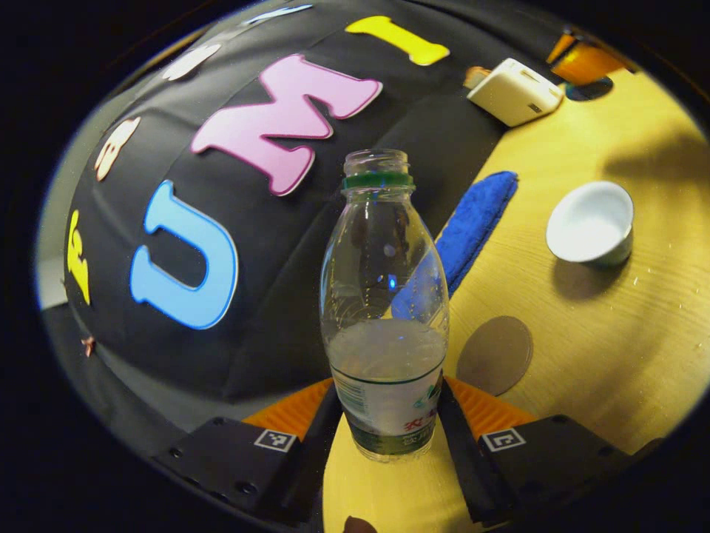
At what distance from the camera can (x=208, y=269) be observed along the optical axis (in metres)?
0.446

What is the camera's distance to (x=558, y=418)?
0.049 m

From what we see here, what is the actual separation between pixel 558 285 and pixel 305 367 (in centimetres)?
59.3

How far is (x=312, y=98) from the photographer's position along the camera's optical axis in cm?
37.0

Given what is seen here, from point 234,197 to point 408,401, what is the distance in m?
0.477

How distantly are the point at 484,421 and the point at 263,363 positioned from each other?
60.1cm

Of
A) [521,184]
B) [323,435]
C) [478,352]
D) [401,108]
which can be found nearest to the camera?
[323,435]

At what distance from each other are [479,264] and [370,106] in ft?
1.364

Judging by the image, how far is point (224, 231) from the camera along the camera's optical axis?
431 millimetres

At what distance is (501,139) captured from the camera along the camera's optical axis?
1.462 feet

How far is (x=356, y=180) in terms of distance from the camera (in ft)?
0.284

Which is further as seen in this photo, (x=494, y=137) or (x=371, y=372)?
(x=494, y=137)

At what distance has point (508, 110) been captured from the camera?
358 mm

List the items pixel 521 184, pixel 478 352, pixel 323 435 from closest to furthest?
pixel 323 435 → pixel 478 352 → pixel 521 184

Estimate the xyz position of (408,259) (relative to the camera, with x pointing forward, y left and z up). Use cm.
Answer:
(8.4, -1.9, 0.3)

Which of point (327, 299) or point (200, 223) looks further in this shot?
point (200, 223)

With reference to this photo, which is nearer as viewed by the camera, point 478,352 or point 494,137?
point 478,352

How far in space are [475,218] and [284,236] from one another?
352 millimetres

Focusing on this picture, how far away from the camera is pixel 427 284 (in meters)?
0.086

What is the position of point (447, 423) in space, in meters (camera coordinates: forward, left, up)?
(0.087, -0.042, -0.088)

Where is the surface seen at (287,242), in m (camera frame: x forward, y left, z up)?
(0.463, 0.136, 0.054)

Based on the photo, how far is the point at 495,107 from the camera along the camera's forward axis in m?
0.379

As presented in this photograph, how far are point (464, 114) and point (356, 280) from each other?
590 mm
